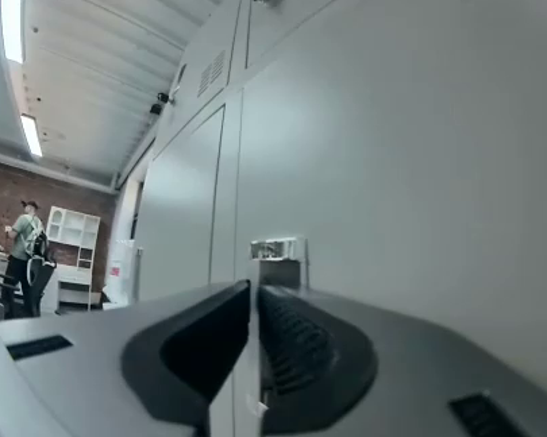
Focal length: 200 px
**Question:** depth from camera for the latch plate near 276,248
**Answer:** roughly 11.0 cm

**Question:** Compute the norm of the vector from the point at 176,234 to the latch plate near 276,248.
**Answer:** roughly 14.5 cm

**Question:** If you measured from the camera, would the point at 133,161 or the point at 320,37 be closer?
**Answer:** the point at 320,37

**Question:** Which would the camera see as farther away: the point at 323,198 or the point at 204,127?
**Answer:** the point at 204,127

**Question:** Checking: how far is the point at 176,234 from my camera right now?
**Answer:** roughly 20.9 cm

